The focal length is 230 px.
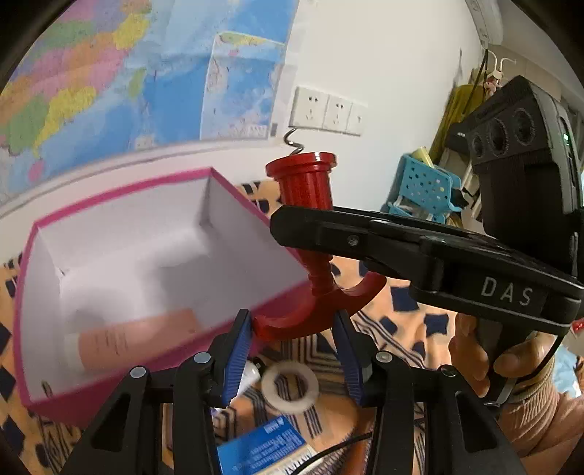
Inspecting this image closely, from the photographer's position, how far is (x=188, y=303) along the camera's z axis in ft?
0.83

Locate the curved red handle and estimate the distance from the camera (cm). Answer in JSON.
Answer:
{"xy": [288, 323], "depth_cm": 11.5}

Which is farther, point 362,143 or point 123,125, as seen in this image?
point 362,143

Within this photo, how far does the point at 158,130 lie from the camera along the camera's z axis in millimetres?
241

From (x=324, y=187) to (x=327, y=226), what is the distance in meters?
0.03

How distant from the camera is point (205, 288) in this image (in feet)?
0.90

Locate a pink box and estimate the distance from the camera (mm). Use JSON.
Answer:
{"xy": [204, 336], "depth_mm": 132}

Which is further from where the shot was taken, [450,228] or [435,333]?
[435,333]

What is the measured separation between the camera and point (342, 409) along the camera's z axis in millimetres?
197

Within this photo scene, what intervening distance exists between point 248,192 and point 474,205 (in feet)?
3.81

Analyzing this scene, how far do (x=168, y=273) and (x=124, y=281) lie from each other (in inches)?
2.72

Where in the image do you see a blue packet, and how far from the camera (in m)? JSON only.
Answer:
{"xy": [263, 448], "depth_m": 0.136}

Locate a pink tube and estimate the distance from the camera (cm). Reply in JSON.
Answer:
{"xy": [135, 338], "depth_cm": 17.8}

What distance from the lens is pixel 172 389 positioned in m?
0.06

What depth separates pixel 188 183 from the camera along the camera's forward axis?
292 millimetres

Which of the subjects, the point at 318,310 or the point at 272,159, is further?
the point at 272,159

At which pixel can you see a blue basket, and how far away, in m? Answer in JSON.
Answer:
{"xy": [423, 190], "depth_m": 0.729}

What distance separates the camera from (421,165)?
692 millimetres

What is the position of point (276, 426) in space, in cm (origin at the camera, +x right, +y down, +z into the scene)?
(-1.5, 14.7, 15.5)

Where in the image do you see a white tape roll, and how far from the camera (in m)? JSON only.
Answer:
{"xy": [290, 389], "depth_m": 0.208}

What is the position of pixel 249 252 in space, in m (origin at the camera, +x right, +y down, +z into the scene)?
(-0.056, -0.006, 0.287)

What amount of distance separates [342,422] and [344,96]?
580mm

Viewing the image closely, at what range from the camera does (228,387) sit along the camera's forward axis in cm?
6.8
